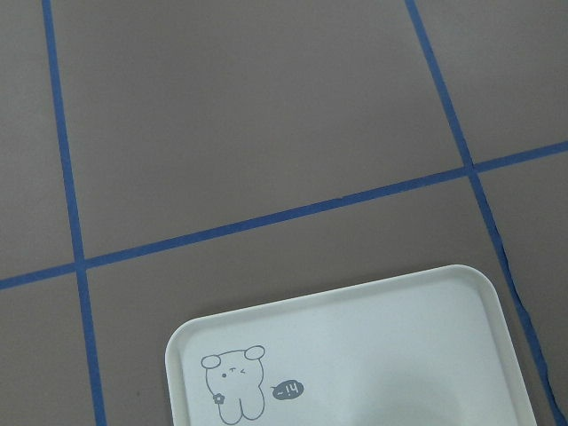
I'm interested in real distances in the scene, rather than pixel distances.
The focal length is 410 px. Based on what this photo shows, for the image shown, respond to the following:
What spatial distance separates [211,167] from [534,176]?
1.064 ft

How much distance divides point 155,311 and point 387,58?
355 mm

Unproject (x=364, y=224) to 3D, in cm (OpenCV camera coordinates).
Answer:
(7.9, 0.9, 40.7)

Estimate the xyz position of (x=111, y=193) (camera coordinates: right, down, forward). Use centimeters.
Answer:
(-17.9, -2.2, 42.6)

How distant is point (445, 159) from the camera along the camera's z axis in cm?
41.7

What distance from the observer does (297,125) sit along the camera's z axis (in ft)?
1.42

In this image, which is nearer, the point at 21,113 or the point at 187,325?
the point at 187,325

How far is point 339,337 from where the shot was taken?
15.09 inches

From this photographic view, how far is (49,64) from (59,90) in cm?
3.8

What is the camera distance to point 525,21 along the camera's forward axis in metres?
0.45

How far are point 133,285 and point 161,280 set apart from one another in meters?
0.03

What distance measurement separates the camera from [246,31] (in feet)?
1.51

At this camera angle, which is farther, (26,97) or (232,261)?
(26,97)

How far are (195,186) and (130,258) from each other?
9.7 centimetres

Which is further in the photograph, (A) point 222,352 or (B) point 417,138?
(B) point 417,138

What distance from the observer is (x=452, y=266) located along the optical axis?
1.255ft

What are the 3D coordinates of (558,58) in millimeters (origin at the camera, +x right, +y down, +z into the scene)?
(290, -167, 434)

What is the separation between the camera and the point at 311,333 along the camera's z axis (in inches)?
15.17

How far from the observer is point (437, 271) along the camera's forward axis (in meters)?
0.38

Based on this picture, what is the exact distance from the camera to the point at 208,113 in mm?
441

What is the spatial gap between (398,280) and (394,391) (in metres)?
0.10
